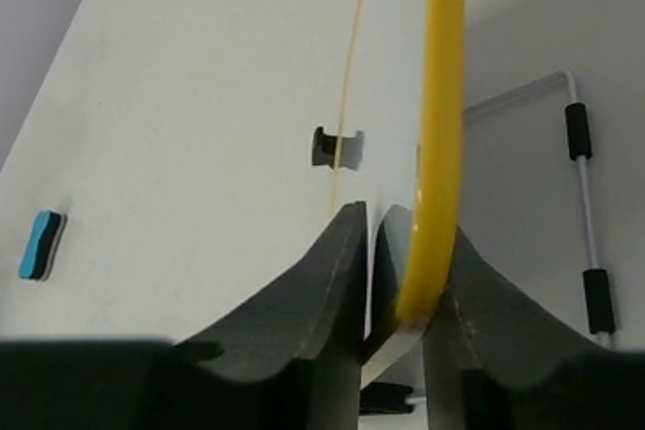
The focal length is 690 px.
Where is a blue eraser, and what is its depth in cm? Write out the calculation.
Location: (48, 229)
Edges: (31, 279), (53, 213)
Apparent span = sqrt((53 - 31)^2 + (279 - 213)^2) = 70 px
Real span ≈ 7.1 cm
Depth = focal length * real span / apparent span = 690 * 7.1 / 70 = 70.0 cm
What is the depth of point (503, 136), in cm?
36.2
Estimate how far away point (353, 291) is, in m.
0.106
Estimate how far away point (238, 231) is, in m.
0.499
